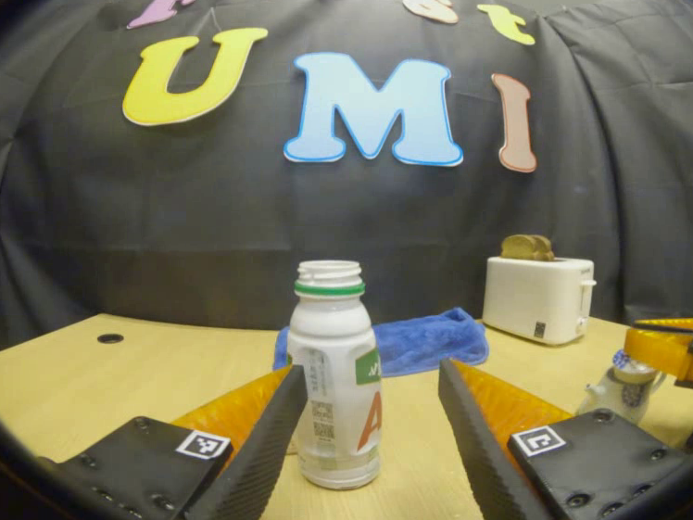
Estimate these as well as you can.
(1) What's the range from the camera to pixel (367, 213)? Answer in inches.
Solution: 22.5 in
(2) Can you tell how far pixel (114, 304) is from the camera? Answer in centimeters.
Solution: 54.5 cm
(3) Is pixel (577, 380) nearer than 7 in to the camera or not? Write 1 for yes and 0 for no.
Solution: 0
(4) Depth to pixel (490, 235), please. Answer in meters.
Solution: 0.614 m
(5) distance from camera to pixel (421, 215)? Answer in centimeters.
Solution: 58.6 cm
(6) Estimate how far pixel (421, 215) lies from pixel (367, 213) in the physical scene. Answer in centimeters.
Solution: 11.3 cm
